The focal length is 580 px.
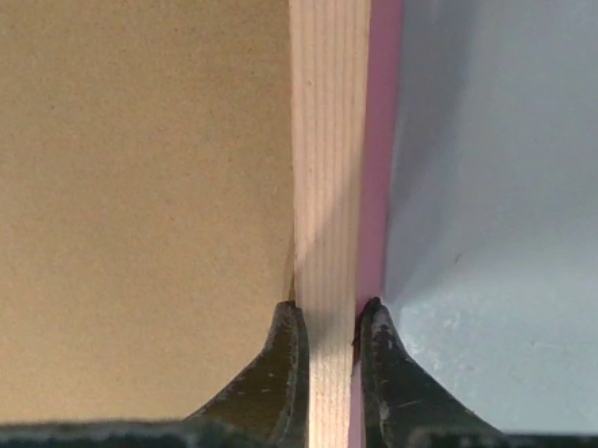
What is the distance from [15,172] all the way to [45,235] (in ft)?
0.068

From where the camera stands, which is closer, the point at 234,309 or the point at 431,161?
the point at 431,161

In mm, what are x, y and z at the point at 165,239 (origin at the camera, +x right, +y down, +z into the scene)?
(-36, 4, 164)

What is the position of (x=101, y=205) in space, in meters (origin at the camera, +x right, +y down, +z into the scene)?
(-0.055, -0.005, 0.168)

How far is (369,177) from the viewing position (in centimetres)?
11.7

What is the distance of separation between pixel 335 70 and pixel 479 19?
29 mm

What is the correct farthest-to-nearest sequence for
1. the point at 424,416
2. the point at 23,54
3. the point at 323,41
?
the point at 23,54
the point at 323,41
the point at 424,416

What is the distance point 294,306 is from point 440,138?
49mm

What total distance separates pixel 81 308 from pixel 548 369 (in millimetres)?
143

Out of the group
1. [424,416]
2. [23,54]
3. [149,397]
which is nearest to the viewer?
[424,416]

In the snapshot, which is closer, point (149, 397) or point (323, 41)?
point (323, 41)

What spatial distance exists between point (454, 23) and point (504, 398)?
0.093 metres

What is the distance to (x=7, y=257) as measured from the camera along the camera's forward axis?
7.77 inches

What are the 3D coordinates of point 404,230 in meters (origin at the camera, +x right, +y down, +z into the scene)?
(0.025, 0.002, 0.135)

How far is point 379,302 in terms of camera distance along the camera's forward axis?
138 mm

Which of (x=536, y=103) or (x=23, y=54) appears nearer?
(x=536, y=103)

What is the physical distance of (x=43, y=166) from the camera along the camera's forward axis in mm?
171

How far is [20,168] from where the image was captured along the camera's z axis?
0.175m

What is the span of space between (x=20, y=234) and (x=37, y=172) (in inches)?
1.06

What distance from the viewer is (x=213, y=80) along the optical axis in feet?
0.439

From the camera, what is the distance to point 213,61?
132 millimetres

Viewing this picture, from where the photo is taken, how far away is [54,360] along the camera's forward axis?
0.214 metres

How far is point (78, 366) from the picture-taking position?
21.0 cm
